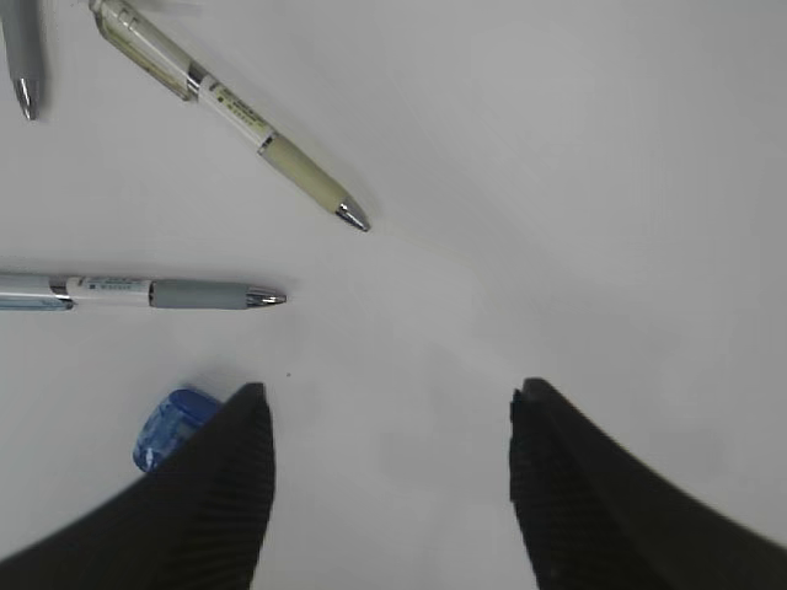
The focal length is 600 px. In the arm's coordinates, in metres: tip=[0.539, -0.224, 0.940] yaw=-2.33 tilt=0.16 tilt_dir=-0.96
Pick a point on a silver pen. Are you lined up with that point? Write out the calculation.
Silver pen: pixel (22, 291)
Where the gripper would land: (372, 241)
Gap right in the image ≈ -0.143 m
Gap up in the image ≈ -0.018 m
Image right, in the arm's axes = (cos(yaw), sin(yaw)) = (cos(-2.33), sin(-2.33)) = (-0.688, -0.725)
Image up, in the arm's axes = (-sin(yaw), cos(yaw)) = (0.725, -0.688)
Move = gap right · image right + gap up · image up = -0.143 · (-0.688, -0.725) + (-0.018) · (0.725, -0.688) = (0.085, 0.116) m
Goal = tip + move = (0.539, -0.224) + (0.085, 0.116) = (0.624, -0.108) m
Length of the move = √(0.085² + 0.116²) = 0.144 m
Lined up (within 0.02 m)? 0.144 ≥ 0.02, so no
